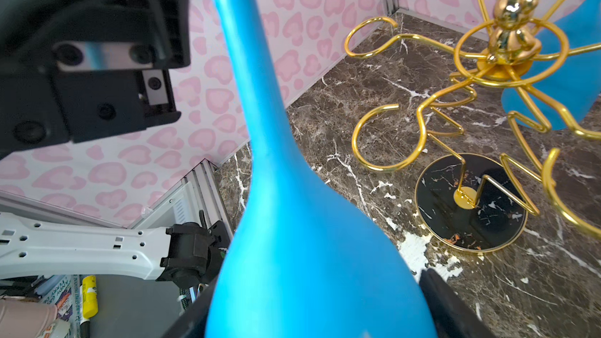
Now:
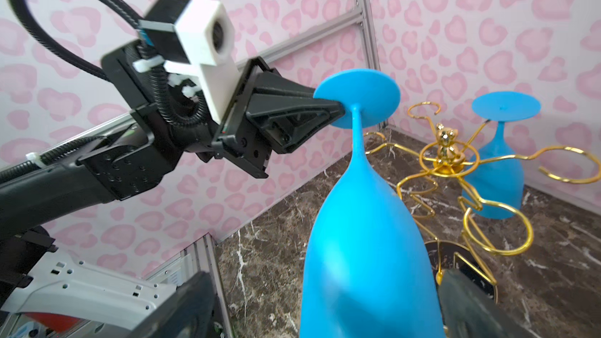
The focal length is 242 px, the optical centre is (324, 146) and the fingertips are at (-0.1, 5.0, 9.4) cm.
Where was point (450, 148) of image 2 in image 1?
[519, 32]
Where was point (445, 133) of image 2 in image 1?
[514, 1]
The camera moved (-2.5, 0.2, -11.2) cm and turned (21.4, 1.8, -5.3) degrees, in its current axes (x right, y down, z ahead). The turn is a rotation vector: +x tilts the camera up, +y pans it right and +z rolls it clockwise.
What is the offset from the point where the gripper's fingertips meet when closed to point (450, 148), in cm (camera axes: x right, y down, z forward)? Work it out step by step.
Match in image 1: (519, 32)
Lens distortion: small
Corrected for the turn = (519, 32) rotated by (-21.4, -1.8, 5.3) degrees = (497, 147)
Disparity in x = 497 − 450 = 47 px
Pixels from centre = 497 − 324 = 173 px
Depth = (focal length × move right − pixels from centre × move ahead) / disparity = (242 × (-2.5) − 173 × (-11.2)) / 47 = (-605 − (-1937.6)) / 47 = 1332.6 / 47 = 28.4 cm
Right of the camera = (x − centre x) × depth / focal length = (450 − 324) × 28.4 / 242 = 14.8 cm
Down from the camera = (y − centre y) × depth / focal length = (148 − 146) × 28.4 / 242 = 0.2 cm
Offset = (right, down, depth) − fingertips = (14.8, 0.2, 28.4) − (-0.1, 5.0, 9.4) = (14.9, -4.8, 19.0) cm
Would the fingertips close on that exact spot? no
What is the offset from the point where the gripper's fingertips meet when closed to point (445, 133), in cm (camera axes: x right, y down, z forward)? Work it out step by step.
Match in image 1: (514, 1)
Lens distortion: small
Corrected for the turn = (514, 1) rotated by (-21.4, -1.8, 5.3) degrees = (488, 122)
Disparity in x = 488 − 445 = 43 px
Pixels from centre = 488 − 324 = 164 px
Depth = (focal length × move right − pixels from centre × move ahead) / disparity = (242 × (-2.5) − 164 × (-11.2)) / 43 = (-605 − (-1836.8)) / 43 = 1231.8 / 43 = 28.6 cm
Right of the camera = (x − centre x) × depth / focal length = (445 − 324) × 28.6 / 242 = 14.3 cm
Down from the camera = (y − centre y) × depth / focal length = (133 − 146) × 28.6 / 242 = -1.5 cm
Offset = (right, down, depth) − fingertips = (14.3, -1.5, 28.6) − (-0.1, 5.0, 9.4) = (14.4, -6.5, 19.2) cm
Would the fingertips close on that exact spot? no
